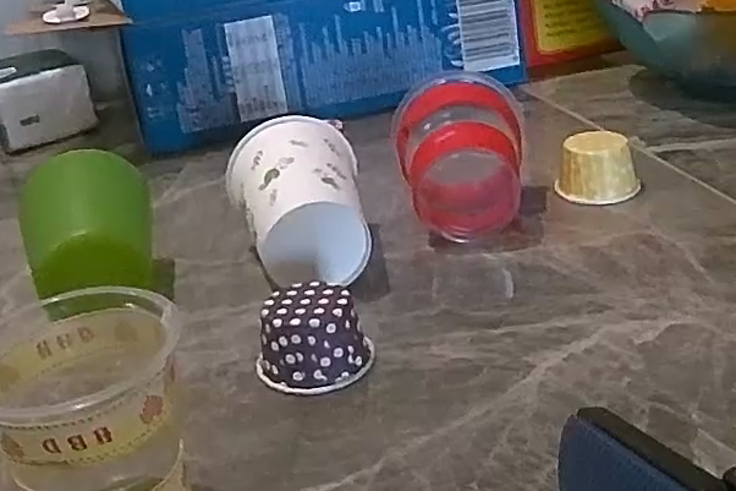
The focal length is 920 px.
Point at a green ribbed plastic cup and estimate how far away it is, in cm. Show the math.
Position in the image: (88, 223)
Endpoints: (20, 228), (151, 215)
Apparent span = √((151 - 20)² + (228 - 215)²) = 132 px
Physical span ≈ 6.6 cm
Distance = focal length × physical span / apparent span = 920 × 6.6 / 132 = 46.0 cm
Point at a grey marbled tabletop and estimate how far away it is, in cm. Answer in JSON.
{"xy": [651, 349], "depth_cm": 33.5}
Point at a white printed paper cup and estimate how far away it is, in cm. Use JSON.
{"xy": [302, 202], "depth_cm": 41.1}
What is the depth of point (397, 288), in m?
0.42
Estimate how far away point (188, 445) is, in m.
0.34
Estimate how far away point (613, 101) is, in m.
0.62
